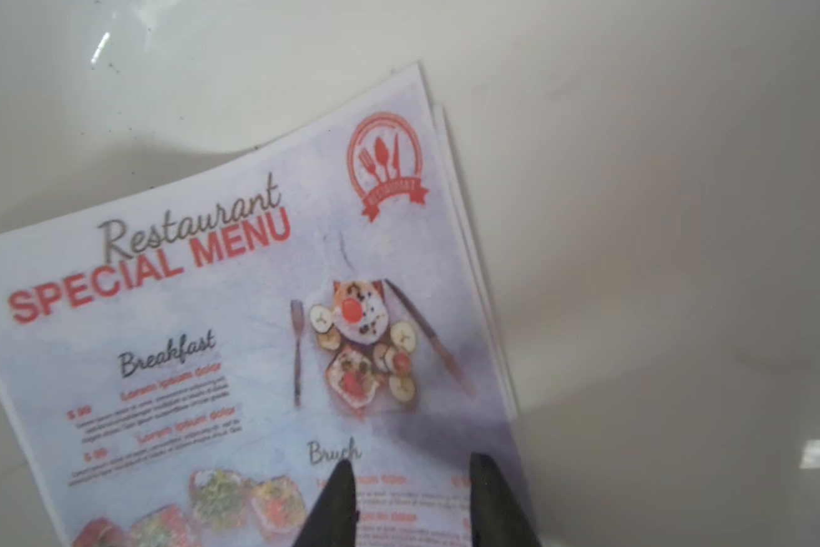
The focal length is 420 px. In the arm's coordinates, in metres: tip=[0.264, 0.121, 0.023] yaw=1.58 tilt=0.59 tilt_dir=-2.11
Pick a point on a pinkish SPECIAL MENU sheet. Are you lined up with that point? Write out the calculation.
Pinkish SPECIAL MENU sheet: pixel (235, 329)
Going straight down, the gripper lands at: (435, 462)
Gap right in the image ≈ -0.051 m
Gap up in the image ≈ 0.027 m
Image right, in the arm's axes = (cos(yaw), sin(yaw)) = (cos(1.58), sin(1.58)) = (-0.009, 1.000)
Image up, in the arm's axes = (-sin(yaw), cos(yaw)) = (-1.000, -0.009)
Move = gap right * image right + gap up * image up = -0.051 * (-0.009, 1.000) + 0.027 * (-1.000, -0.009) = (-0.027, -0.051) m
Goal = tip + move = (0.264, 0.121) + (-0.027, -0.051) = (0.237, 0.070) m
Length of the move = sqrt((-0.027)^2 + (-0.051)^2) = 0.058 m
Lined up (within 0.02 m)? 0.058 >= 0.02, so no
